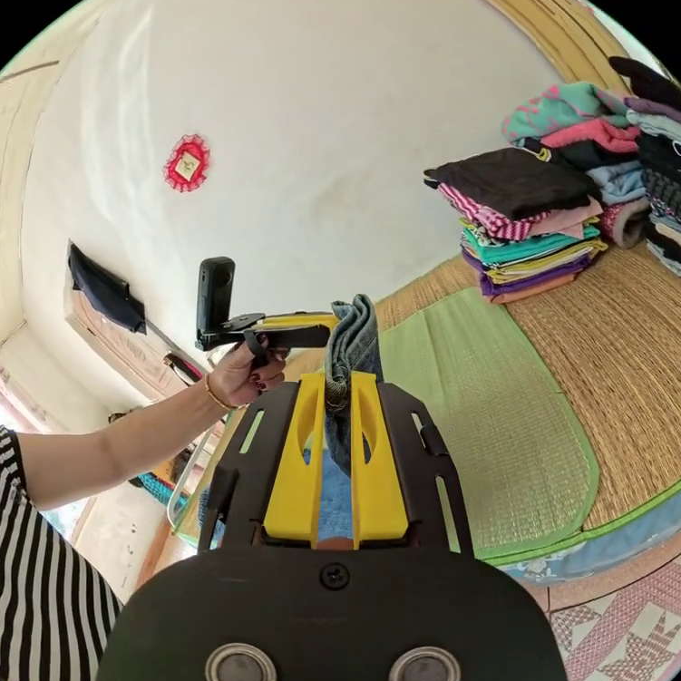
Pixel x=271, y=501 vs pixel x=473, y=481: is the first one farther from the camera?
A) No
B) Yes
A
Pixel x=394, y=499 vs pixel x=345, y=522: is the first one farther from the camera?
A) No
B) Yes
A
Pixel x=531, y=406 vs pixel x=145, y=216: is the first one farther from the camera?
A) Yes
B) No
B
